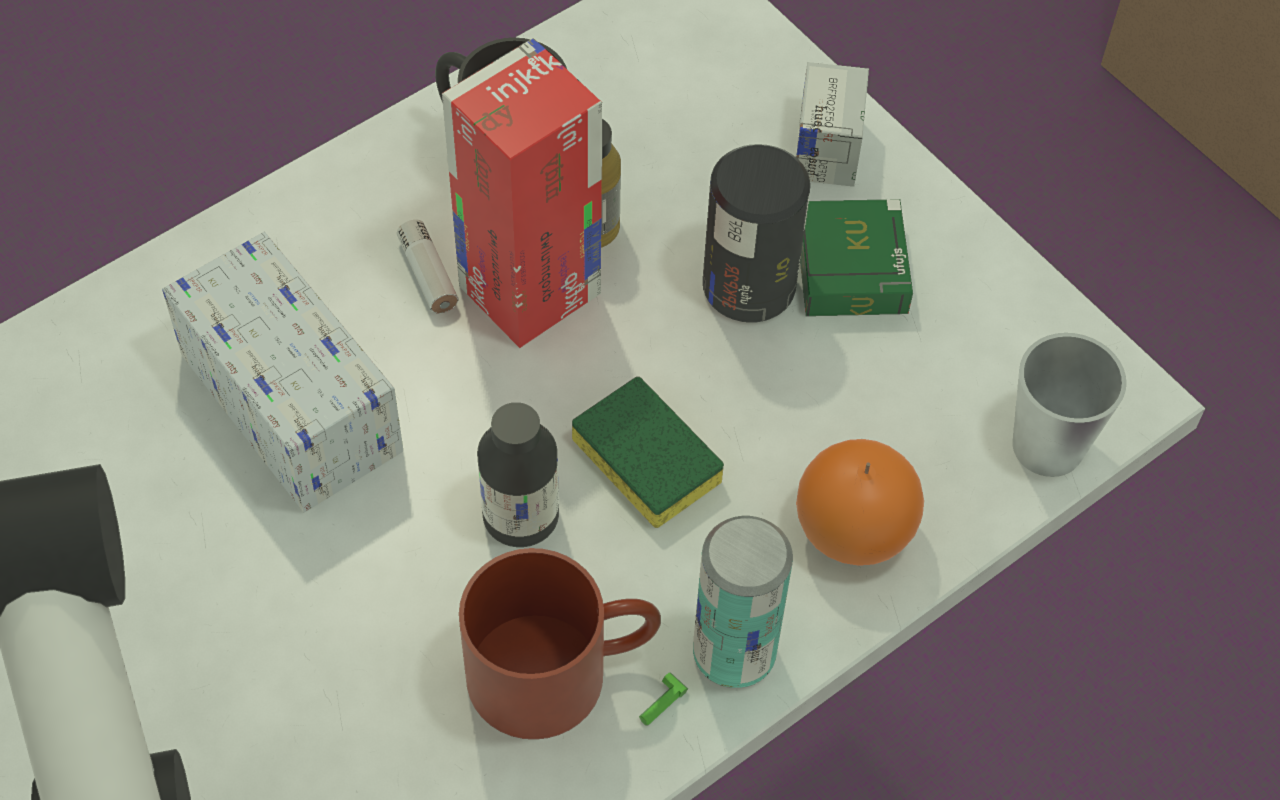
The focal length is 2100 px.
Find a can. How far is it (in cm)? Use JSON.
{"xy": [741, 600], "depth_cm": 121.1}
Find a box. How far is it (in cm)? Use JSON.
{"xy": [525, 190], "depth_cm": 131.2}
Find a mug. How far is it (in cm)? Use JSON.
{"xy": [540, 634], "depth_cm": 132.9}
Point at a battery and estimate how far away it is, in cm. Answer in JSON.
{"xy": [427, 266], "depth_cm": 146.0}
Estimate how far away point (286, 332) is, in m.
1.357
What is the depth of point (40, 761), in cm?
99.6
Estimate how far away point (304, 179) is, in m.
1.525
